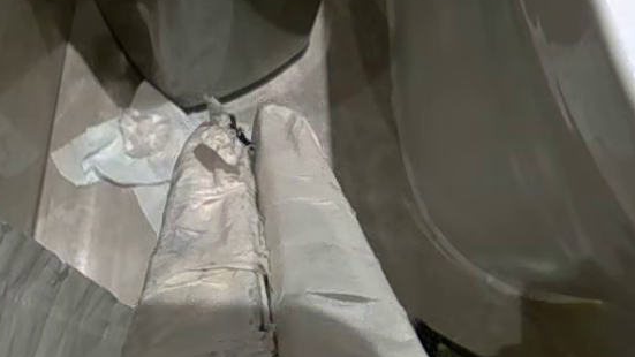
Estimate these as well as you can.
estimated depth of the floor tissue seen at (125, 150) (cm) = 70.8
pixel (392, 81) distance from viewpoint (cm) = 77.9
lens-to-pixel (272, 58) distance (cm) = 70.8
farther from lens, pixel (455, 316) or pixel (624, 142) = pixel (455, 316)
